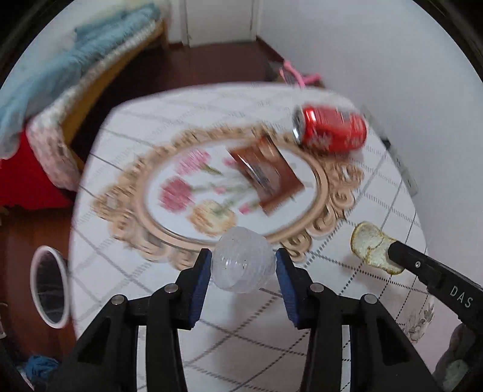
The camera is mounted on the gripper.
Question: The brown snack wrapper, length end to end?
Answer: 0.079 m

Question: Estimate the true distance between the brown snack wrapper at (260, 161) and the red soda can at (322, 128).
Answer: 0.097 m

